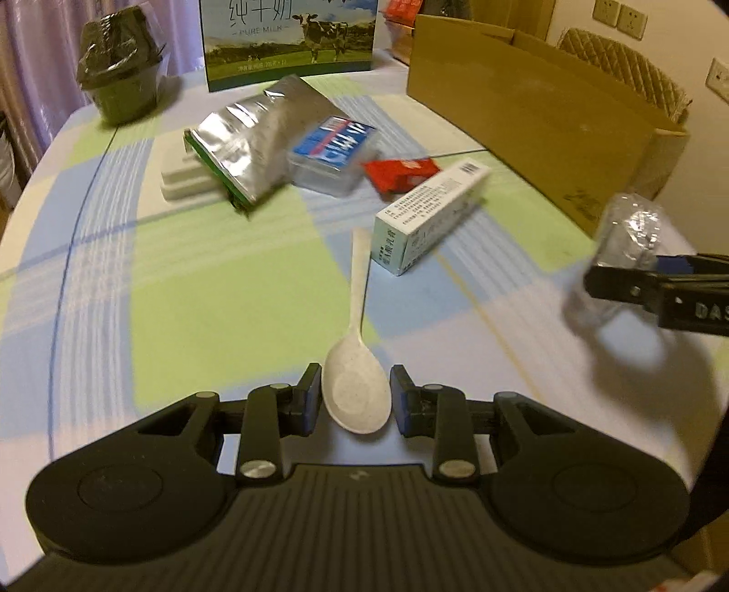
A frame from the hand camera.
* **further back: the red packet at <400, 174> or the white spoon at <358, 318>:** The red packet.
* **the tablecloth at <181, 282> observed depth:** 21.1 centimetres.
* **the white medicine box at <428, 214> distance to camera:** 20.8 centimetres.
